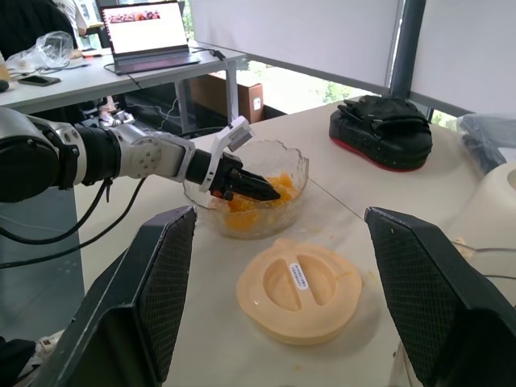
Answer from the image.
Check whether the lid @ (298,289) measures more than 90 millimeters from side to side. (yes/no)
yes
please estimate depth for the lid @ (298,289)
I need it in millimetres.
342
